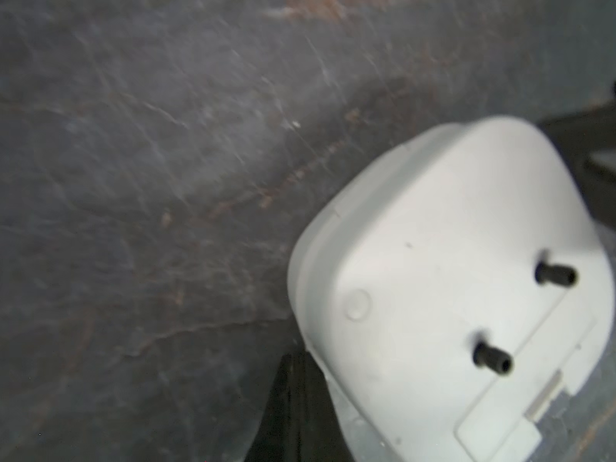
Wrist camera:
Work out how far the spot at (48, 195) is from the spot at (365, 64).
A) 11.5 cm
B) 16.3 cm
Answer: A) 11.5 cm
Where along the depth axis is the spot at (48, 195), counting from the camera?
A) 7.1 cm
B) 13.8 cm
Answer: A) 7.1 cm
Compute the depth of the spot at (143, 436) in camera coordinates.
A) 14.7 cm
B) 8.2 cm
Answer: B) 8.2 cm
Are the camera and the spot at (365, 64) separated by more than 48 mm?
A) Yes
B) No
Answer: A) Yes
